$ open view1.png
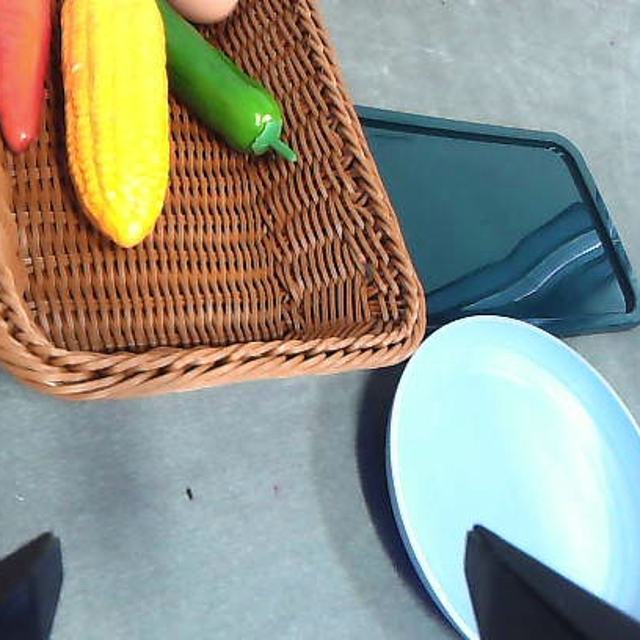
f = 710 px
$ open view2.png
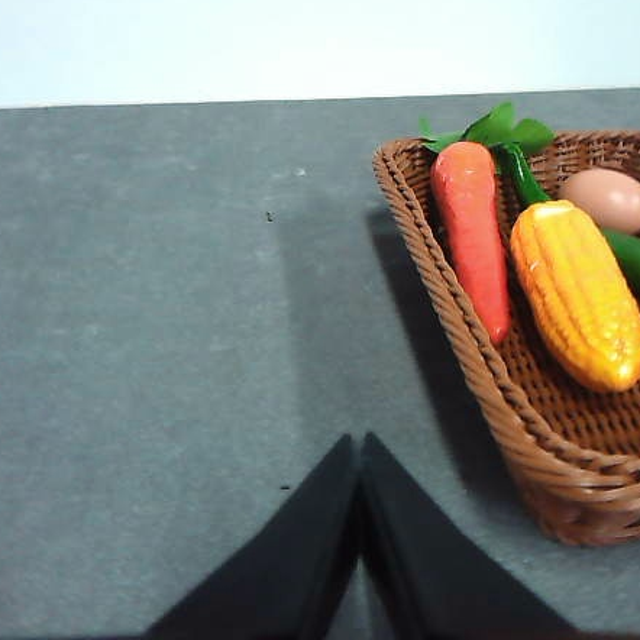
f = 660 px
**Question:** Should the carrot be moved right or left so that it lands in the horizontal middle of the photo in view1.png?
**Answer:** Right.

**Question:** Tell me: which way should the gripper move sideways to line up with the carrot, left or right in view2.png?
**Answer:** Right.

